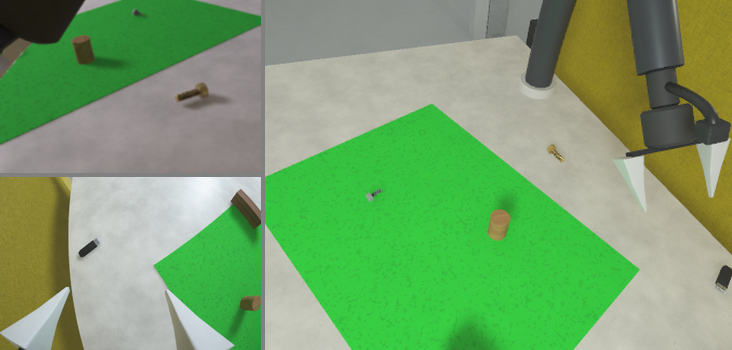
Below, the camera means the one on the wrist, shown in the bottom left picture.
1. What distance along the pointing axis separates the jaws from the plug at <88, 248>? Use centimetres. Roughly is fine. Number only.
13
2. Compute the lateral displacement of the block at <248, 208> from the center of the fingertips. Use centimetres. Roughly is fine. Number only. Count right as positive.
33
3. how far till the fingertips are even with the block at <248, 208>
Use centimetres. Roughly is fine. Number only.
13
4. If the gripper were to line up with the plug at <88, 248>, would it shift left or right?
left
